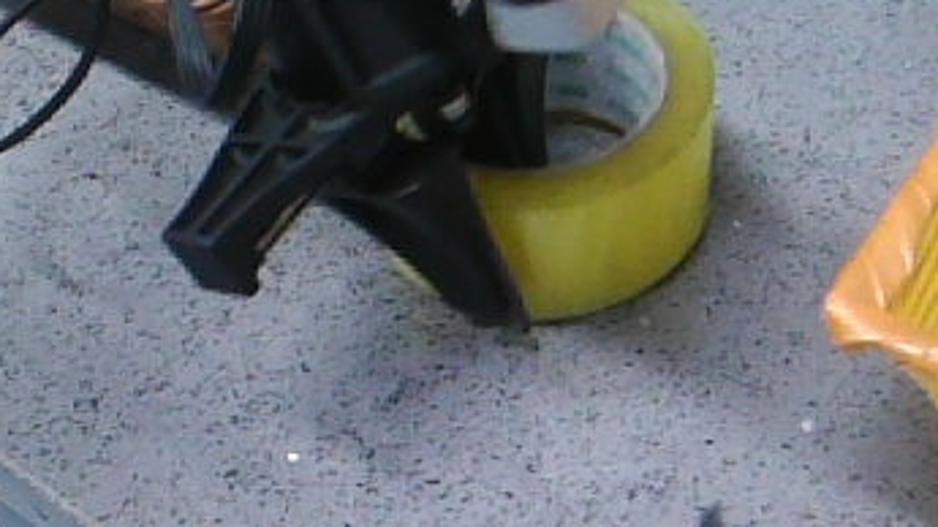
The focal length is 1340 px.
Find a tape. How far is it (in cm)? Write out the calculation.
Location: (594, 226)
Edges: (504, 252), (713, 82)
Size in the image = √((713 − 504)² + (252 − 82)²) = 269 px
Physical size ≈ 8.3 cm
Depth = focal length × physical size ÷ size in the image = 1340 × 8.3 ÷ 269 = 41.3 cm
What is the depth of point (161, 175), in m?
0.47
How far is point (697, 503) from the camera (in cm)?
36.3
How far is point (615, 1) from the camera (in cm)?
27.7
